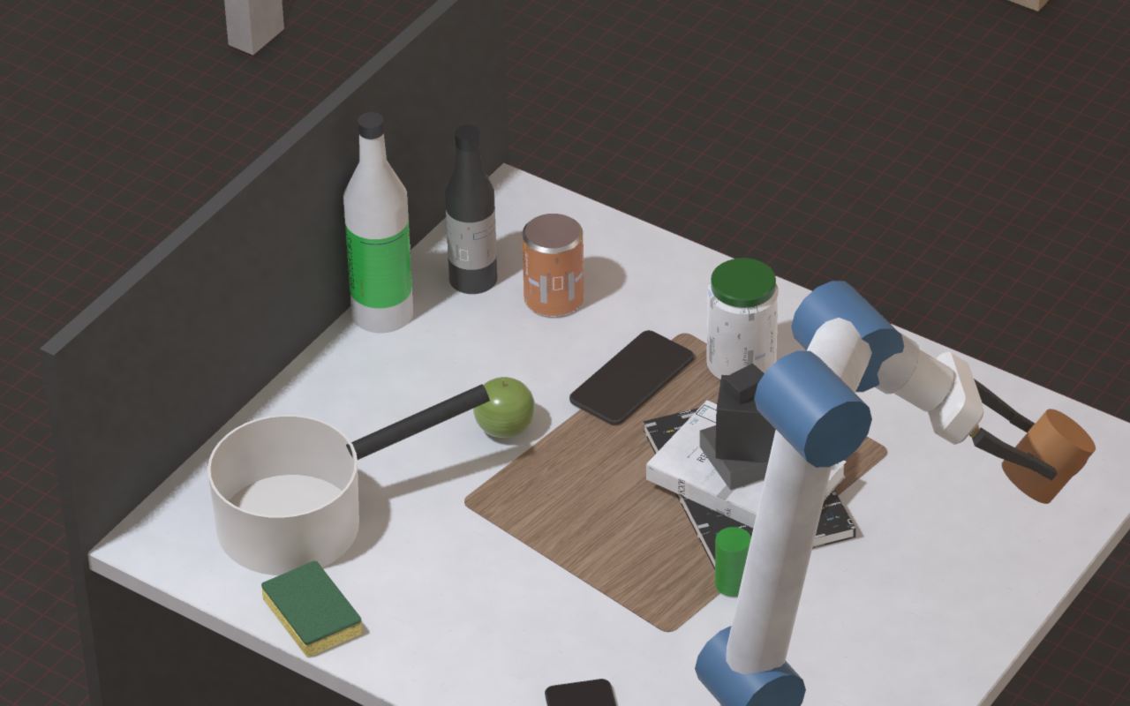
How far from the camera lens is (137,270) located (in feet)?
13.87

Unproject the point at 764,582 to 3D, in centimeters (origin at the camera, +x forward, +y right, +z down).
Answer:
(383.1, 20.2, 23.3)

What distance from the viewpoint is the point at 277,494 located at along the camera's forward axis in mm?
4399

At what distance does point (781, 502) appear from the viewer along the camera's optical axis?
12.370ft

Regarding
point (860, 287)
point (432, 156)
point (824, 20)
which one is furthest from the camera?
point (824, 20)

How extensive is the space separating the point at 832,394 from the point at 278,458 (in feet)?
3.06

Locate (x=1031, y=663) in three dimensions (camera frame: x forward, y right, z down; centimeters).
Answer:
(548.0, 67.6, 44.9)

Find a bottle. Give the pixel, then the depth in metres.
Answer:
[470,218], 4.582 metres

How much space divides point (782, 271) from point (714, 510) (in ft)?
5.97

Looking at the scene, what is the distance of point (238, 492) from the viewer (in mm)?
4402

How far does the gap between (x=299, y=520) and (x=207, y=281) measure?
0.31 meters

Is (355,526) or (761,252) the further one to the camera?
(761,252)

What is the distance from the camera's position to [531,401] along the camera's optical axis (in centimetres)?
444.4

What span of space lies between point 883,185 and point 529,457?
6.480ft

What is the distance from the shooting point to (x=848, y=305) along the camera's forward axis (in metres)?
3.88

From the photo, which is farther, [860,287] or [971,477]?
[860,287]

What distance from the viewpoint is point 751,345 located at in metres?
4.48

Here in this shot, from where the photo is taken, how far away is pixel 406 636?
4232 millimetres
